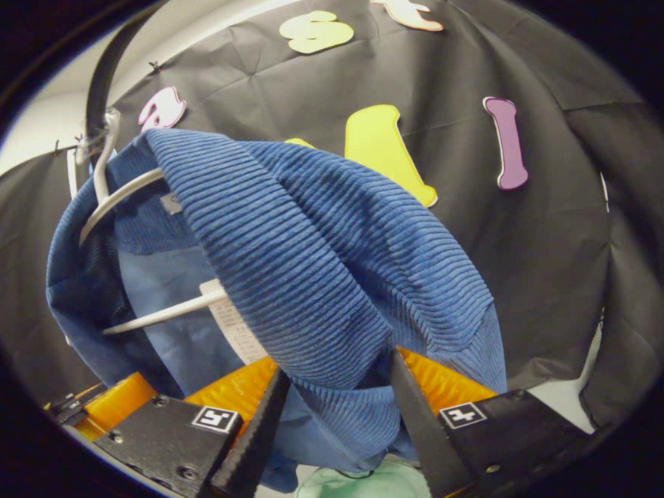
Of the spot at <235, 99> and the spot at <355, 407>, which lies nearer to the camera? spot at <355, 407>
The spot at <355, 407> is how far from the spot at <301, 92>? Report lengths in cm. 62.7
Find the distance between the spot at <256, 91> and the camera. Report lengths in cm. 45.9
